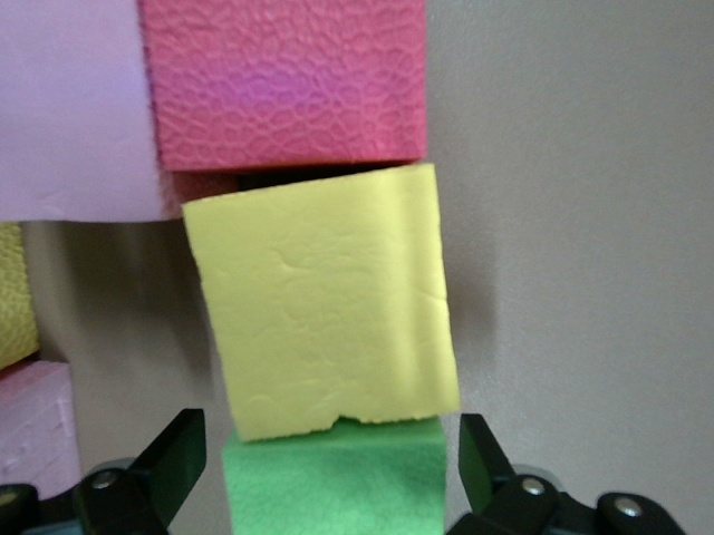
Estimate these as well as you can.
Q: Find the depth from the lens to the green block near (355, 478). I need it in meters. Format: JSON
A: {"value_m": 0.112}
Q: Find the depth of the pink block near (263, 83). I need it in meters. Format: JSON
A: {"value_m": 0.093}
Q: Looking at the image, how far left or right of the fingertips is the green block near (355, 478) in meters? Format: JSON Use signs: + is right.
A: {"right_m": 0.009}
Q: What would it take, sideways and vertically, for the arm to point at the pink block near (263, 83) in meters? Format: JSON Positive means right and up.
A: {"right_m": -0.010, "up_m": 0.109}
